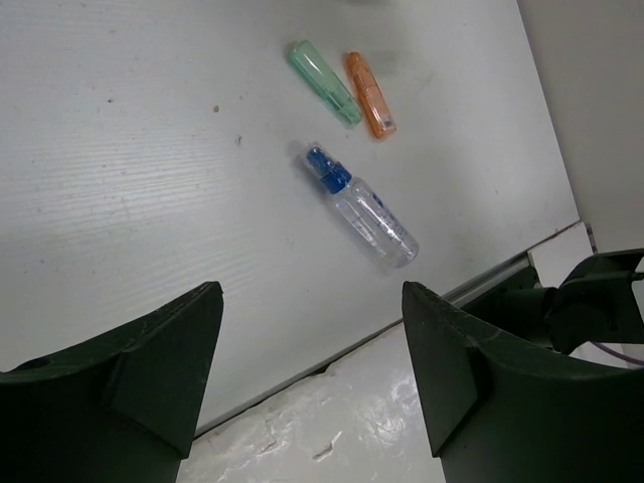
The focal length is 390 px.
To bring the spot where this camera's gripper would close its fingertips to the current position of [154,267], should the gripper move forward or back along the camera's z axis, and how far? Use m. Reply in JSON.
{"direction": "forward", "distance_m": 0.099}

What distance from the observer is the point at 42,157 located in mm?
222

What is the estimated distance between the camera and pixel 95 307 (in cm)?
22.6

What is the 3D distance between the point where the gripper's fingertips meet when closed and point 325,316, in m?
0.173

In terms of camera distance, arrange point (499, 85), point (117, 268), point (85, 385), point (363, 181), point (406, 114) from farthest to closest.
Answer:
point (499, 85)
point (406, 114)
point (363, 181)
point (117, 268)
point (85, 385)

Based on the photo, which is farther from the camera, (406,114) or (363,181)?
(406,114)

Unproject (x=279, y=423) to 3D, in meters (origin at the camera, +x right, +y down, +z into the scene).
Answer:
(-0.032, 0.125, 0.279)

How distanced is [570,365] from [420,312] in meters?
0.055

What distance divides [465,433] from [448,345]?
1.9 cm

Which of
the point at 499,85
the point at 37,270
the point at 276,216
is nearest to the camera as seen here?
the point at 37,270

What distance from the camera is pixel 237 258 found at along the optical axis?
0.282 m

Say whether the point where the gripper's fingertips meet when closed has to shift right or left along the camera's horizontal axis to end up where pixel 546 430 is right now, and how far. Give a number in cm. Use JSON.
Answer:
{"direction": "right", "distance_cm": 3.7}

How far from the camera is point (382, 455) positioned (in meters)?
0.326

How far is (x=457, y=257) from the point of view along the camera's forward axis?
1.410 ft

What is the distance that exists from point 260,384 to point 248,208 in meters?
0.127

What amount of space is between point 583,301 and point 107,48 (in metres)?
0.421

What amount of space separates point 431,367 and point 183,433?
2.83 inches

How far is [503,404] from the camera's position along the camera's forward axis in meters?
0.065

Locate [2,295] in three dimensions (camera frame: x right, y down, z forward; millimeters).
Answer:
(-168, 25, 203)

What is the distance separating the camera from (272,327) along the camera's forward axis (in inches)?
11.40

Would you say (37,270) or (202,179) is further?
(202,179)

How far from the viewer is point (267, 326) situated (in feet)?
0.942

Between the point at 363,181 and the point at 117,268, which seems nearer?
the point at 117,268

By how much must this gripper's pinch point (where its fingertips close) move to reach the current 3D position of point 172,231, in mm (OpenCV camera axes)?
(-94, -26, 109)

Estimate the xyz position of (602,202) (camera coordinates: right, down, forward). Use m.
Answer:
(0.438, -0.070, 0.615)

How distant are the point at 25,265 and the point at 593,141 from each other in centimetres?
72.1

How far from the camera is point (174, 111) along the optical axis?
0.271 m
